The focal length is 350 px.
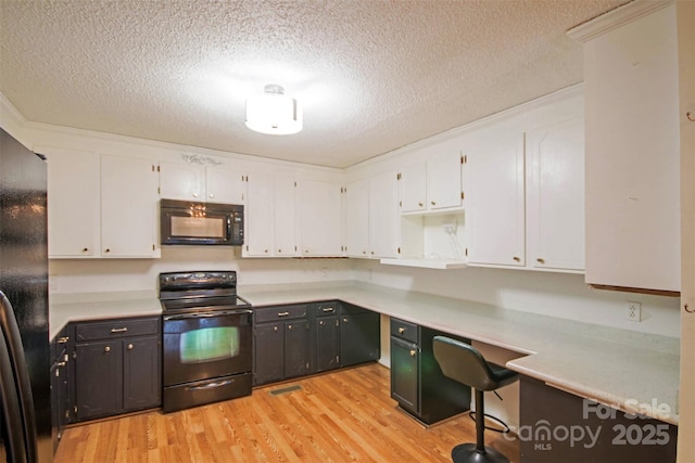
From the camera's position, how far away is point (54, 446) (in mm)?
2281

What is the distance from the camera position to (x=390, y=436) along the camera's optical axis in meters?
2.56

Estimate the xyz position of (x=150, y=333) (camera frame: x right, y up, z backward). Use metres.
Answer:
(-1.65, -0.86, -2.90)

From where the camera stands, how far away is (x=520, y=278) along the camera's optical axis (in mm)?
2656

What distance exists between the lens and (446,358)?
2215mm

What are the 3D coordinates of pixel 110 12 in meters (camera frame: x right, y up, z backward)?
(-0.99, 0.91, -1.44)

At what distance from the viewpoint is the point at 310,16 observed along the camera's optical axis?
57.4 inches

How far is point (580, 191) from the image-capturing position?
1998 millimetres

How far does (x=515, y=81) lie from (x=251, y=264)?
3131mm

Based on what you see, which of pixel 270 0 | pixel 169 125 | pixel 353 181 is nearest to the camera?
pixel 270 0

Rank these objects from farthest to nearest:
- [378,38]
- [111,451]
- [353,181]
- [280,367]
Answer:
[353,181] → [280,367] → [111,451] → [378,38]

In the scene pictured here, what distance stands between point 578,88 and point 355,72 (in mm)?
1321

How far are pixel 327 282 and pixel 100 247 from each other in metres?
2.47

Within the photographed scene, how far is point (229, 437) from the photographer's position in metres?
2.55

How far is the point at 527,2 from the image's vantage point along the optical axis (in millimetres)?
1392

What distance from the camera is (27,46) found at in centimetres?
167

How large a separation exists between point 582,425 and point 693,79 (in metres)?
1.41

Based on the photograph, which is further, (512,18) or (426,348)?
(426,348)

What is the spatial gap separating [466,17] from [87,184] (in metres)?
3.16

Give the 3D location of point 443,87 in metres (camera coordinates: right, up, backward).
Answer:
(0.59, 0.89, -2.13)

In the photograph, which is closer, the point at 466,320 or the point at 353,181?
the point at 466,320

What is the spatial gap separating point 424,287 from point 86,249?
3122 mm

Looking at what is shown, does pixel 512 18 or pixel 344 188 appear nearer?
pixel 512 18
